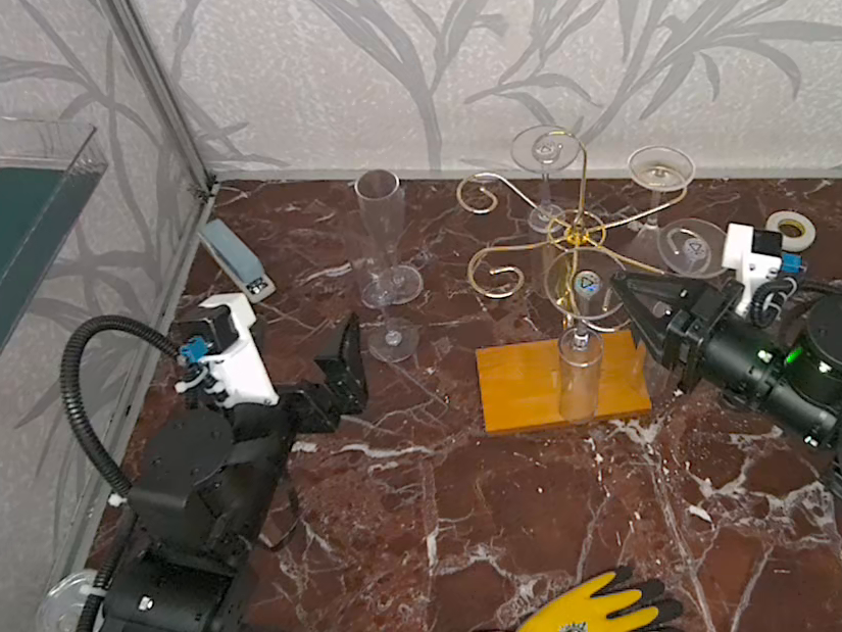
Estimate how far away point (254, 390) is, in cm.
58.2
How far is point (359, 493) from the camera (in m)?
0.904
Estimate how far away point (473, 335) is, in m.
1.046
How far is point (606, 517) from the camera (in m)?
0.887
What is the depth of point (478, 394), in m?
0.971
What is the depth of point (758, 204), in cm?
120.7
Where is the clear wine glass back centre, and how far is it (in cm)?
(546, 151), 78.8 cm
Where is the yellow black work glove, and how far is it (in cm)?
(616, 621), 79.0 cm
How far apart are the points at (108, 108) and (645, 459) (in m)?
0.853
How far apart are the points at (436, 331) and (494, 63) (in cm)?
40.6
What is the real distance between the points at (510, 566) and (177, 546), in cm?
42.8
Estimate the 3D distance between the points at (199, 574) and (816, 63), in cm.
102.9
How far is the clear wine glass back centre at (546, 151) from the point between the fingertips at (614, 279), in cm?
20.0
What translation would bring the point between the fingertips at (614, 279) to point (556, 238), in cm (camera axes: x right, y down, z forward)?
-4.6, -3.5, 9.4
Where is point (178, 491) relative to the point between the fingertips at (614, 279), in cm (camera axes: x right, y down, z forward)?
-29.6, 12.6, -16.9
